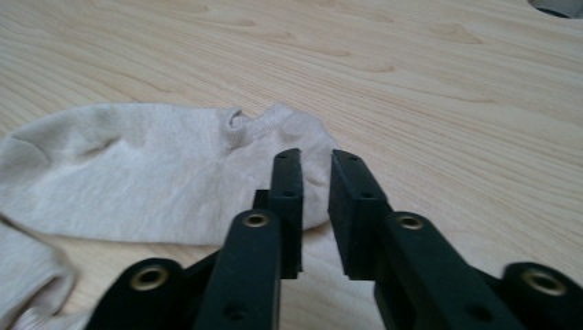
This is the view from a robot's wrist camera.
proximity winner the spot at (433, 121) vs the spot at (193, 201): The spot at (193, 201).
the spot at (212, 80) vs the spot at (528, 231) farther: The spot at (212, 80).
the spot at (560, 162) depth (from camera): 157 millimetres.
straight-line distance the spot at (193, 201) to the spot at (528, 231): 155 millimetres.
the spot at (98, 209) observed depth: 148 millimetres.
